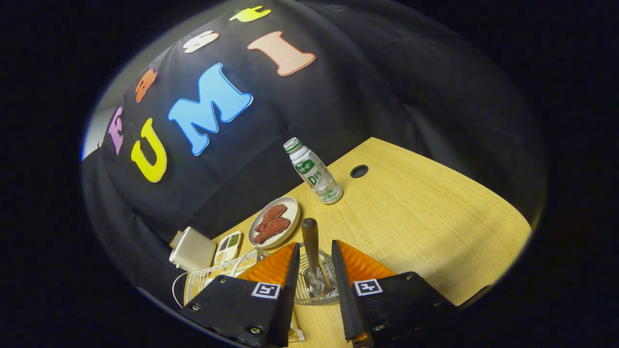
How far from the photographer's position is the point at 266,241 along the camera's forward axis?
37.3cm

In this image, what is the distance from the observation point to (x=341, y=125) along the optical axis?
20.09 inches

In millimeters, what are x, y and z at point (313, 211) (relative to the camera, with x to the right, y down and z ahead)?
(-3, 88, 377)

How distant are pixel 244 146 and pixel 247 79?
28.1cm

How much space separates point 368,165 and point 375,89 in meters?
0.359

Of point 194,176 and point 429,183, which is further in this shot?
point 194,176

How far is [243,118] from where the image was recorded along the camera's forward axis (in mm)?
459

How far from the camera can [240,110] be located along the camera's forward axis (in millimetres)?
447

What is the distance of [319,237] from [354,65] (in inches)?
25.23

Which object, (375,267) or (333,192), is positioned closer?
(375,267)

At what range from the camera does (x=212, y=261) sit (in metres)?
0.454

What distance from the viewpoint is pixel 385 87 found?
18.20 inches

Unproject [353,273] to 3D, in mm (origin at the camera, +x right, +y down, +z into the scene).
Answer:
(25, 69, 83)

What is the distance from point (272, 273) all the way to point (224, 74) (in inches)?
26.06

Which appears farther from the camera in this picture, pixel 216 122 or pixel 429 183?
pixel 216 122

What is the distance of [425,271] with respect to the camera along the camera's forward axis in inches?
5.15

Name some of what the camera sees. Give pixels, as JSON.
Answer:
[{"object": "spoon", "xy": [312, 253]}]

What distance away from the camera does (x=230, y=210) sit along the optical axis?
60.1 cm
